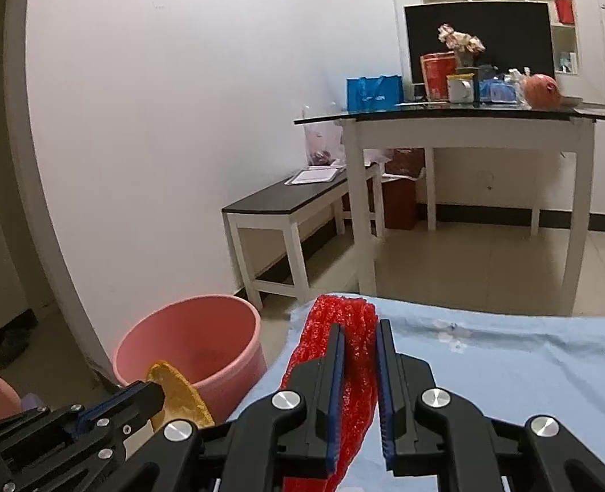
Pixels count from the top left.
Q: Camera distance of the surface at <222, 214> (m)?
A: 1.32 m
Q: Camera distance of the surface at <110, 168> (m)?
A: 0.89 m
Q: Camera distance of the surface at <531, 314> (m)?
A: 1.08 m
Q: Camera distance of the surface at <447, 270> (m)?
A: 1.50 m
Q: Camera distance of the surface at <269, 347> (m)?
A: 1.22 m
